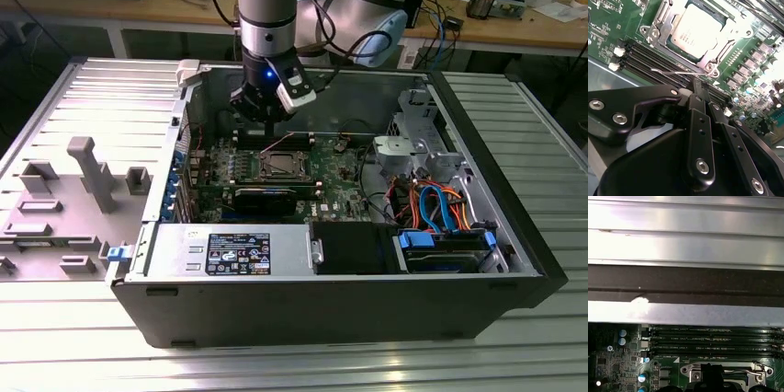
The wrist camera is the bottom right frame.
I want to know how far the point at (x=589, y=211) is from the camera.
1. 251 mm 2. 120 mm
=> 1
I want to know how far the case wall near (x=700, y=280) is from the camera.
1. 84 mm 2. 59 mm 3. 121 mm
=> 2
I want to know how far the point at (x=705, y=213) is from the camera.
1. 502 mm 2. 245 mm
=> 2
